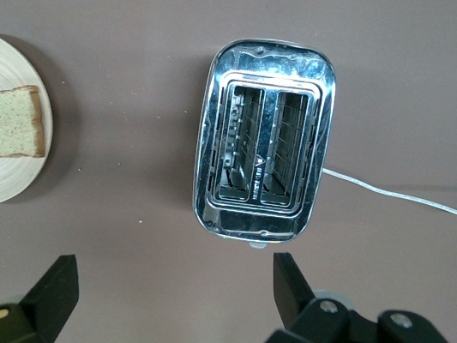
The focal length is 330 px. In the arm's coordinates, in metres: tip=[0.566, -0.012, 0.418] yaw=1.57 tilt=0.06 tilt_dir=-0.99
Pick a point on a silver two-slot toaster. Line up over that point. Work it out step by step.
Silver two-slot toaster: pixel (267, 111)
Going straight down, the gripper lands at: (196, 158)
Error right in the picture ≈ 0.084 m
Error up in the picture ≈ 0.056 m
Picture right, in the arm's axes = (cos(yaw), sin(yaw)) = (cos(1.57), sin(1.57)) = (0.001, 1.000)
Picture up, in the arm's axes = (-sin(yaw), cos(yaw)) = (-1.000, 0.001)
Move = error right × picture right + error up × picture up = 0.084 × (0.001, 1.000) + 0.056 × (-1.000, 0.001) = (-0.056, 0.084) m
New position = tip + move = (0.566, -0.012) + (-0.056, 0.084) = (0.510, 0.072) m
Length of the move = √((-0.056)² + 0.084²) = 0.101 m
Already lined up (within 0.02 m)? 0.101 ≥ 0.02, so no
